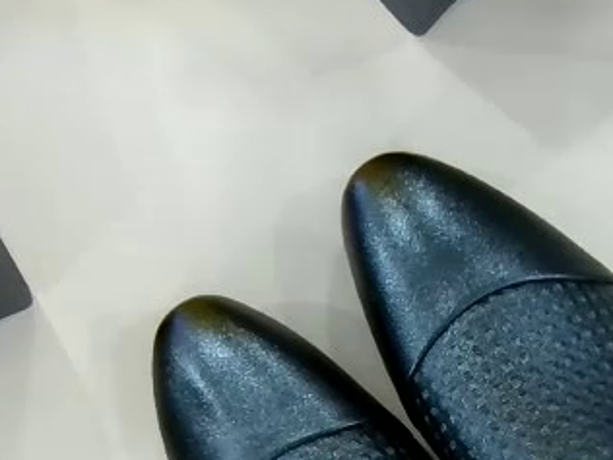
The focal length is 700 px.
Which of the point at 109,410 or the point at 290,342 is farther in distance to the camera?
the point at 109,410

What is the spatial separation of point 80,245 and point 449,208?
0.148m

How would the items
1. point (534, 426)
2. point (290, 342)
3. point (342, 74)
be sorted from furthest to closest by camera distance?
point (342, 74), point (290, 342), point (534, 426)

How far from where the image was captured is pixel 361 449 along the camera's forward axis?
0.649ft

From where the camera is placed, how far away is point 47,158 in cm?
28.6

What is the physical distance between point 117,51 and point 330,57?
0.093 metres

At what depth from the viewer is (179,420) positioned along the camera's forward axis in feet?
0.715

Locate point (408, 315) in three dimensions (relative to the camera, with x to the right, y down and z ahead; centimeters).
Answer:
(3.1, 2.6, 21.0)

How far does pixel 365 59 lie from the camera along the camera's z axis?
0.274 meters

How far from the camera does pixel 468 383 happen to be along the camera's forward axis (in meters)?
0.193

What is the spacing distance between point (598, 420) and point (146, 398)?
0.535ft

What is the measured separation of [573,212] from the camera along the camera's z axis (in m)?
0.249

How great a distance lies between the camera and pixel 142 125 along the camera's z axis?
0.925ft

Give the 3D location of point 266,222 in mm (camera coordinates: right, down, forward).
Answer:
(-15, -3, 265)

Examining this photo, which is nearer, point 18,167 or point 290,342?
point 290,342

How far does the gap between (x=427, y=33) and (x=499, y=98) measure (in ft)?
0.128

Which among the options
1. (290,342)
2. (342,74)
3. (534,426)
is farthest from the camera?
(342,74)

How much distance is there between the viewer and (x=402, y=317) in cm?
21.2

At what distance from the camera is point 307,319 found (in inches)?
10.02

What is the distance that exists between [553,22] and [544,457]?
17.7 cm

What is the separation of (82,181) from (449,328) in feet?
0.535

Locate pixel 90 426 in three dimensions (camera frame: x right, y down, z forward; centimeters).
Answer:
(-8.5, 7.5, 25.8)

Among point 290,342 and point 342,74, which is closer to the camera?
point 290,342
